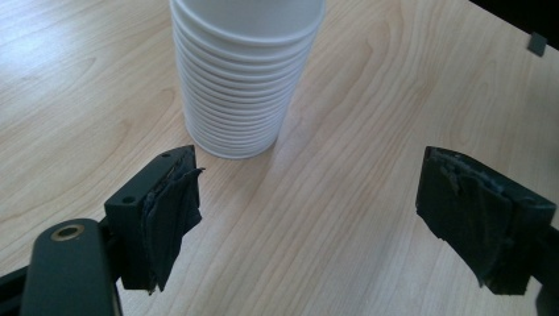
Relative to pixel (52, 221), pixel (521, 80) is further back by 6 inches.
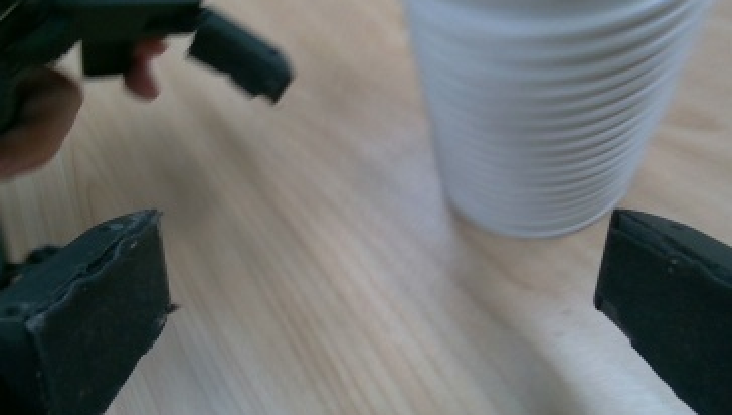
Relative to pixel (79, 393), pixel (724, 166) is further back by 4 inches.
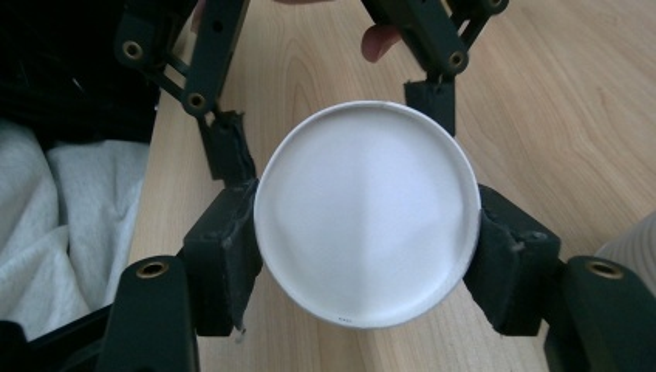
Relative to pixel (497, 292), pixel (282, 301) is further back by 5 inches.
